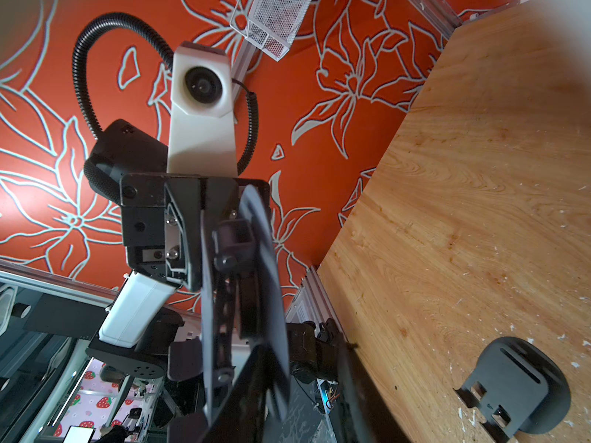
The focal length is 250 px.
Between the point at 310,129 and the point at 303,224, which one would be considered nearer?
the point at 310,129

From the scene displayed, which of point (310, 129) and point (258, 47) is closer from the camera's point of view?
point (258, 47)

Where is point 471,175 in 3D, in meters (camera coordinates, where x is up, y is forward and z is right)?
(0.076, 0.422, 0.308)

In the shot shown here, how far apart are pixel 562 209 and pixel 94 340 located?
0.644 metres

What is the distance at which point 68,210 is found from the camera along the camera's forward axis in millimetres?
631

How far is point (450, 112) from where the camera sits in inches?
20.25

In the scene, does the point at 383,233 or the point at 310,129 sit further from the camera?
the point at 310,129

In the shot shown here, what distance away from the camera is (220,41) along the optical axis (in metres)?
0.559

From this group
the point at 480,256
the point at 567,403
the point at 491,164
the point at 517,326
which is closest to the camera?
the point at 567,403

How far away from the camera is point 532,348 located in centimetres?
27.5

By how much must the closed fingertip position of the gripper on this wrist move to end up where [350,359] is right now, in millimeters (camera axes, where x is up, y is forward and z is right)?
(6, -14, 15)

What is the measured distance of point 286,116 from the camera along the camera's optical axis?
647 mm

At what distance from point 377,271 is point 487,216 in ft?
0.757

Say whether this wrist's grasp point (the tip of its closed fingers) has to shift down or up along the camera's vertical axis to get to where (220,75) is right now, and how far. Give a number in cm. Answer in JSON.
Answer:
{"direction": "up", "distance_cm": 13.8}

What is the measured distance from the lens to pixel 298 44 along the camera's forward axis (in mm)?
594

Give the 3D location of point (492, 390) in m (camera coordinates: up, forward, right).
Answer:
(-0.180, 0.281, 0.227)

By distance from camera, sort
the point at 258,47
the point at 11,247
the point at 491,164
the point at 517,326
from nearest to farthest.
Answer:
the point at 517,326 → the point at 491,164 → the point at 258,47 → the point at 11,247

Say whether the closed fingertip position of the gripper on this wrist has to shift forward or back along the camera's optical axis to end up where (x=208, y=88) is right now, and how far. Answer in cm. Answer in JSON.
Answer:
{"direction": "forward", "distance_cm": 6.7}

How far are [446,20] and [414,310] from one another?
67.3 centimetres

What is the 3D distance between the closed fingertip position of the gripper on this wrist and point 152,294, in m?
0.305

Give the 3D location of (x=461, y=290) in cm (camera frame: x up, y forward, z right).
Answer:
(-9.6, 36.8, 25.1)

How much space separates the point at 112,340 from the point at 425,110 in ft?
2.435

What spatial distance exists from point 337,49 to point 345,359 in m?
0.700

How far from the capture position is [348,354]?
0.278 ft

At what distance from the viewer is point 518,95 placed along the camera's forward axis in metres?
0.396

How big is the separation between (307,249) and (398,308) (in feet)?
1.240

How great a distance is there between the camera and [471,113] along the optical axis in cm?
46.7
